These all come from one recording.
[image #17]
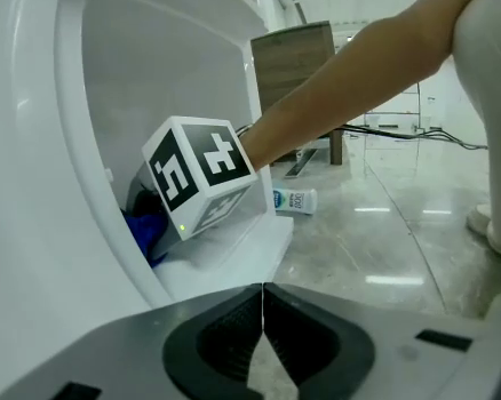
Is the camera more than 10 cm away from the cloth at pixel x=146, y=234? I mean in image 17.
Yes
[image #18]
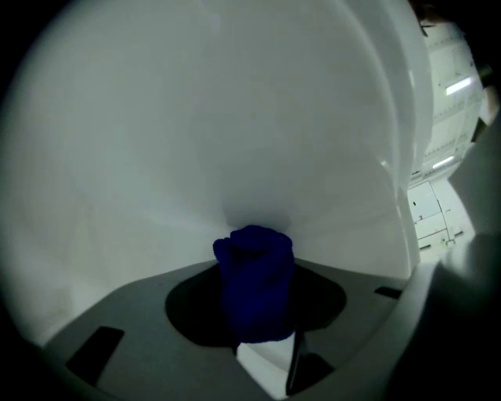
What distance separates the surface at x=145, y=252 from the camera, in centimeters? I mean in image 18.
The camera is 9.8 cm from the surface at x=145, y=252.
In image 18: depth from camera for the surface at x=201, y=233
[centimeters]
The camera is 11.0 cm from the surface at x=201, y=233.
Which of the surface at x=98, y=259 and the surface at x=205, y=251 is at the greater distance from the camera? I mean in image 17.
The surface at x=205, y=251 is more distant.
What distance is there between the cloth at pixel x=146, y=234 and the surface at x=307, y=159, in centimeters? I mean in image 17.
105.6 cm or so.
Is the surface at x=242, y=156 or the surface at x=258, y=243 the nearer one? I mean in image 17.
Going with the surface at x=242, y=156.
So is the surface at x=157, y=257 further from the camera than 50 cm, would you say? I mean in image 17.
No
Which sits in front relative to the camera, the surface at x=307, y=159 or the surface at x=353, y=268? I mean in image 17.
Pretty sure it's the surface at x=353, y=268.
